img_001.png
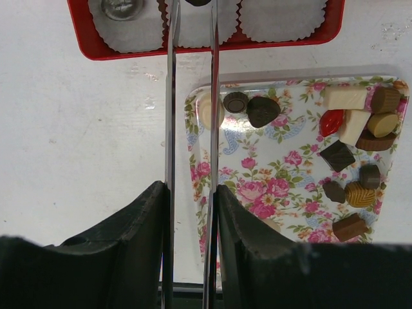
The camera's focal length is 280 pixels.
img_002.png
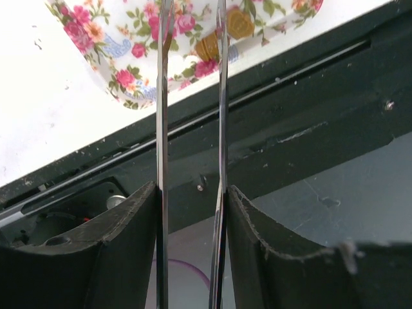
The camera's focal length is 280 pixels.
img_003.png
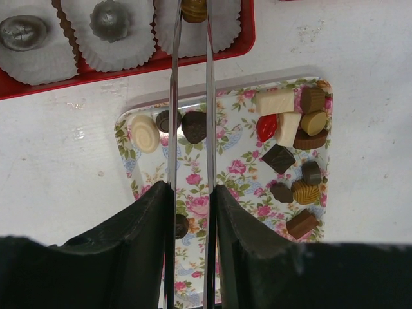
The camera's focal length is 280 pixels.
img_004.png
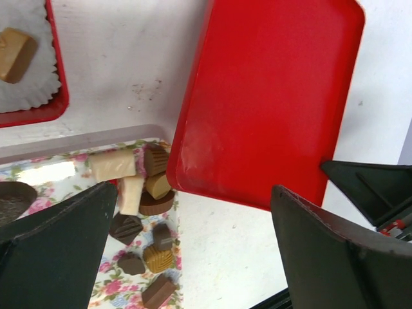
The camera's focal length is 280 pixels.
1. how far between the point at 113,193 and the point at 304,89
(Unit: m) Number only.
0.212
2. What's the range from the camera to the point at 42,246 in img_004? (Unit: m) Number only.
0.081
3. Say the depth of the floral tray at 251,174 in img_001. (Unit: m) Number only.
0.326
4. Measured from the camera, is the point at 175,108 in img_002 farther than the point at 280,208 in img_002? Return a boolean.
false
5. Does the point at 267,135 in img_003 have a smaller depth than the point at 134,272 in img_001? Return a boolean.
false
